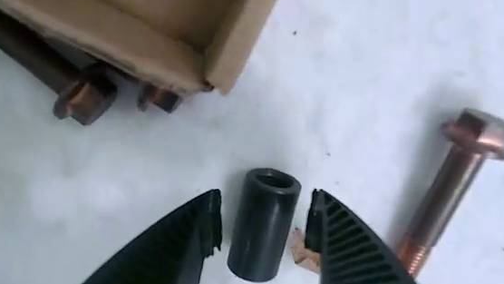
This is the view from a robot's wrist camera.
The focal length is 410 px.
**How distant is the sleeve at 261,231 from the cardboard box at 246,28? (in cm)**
As the crow flies, the cardboard box at 246,28 to the sleeve at 261,231 is 7.0 cm.

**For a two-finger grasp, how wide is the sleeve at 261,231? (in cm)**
Measured across, the sleeve at 261,231 comes to 1.9 cm.

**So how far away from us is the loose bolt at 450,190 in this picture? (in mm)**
In this image, the depth of the loose bolt at 450,190 is roughly 140 mm.

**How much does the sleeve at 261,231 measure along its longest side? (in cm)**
In the real world, the longest dimension of the sleeve at 261,231 is about 4.0 cm.

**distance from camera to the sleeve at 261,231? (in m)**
From the viewpoint of this photo, the sleeve at 261,231 is 0.137 m away.

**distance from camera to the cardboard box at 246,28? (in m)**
The cardboard box at 246,28 sits 0.096 m from the camera.

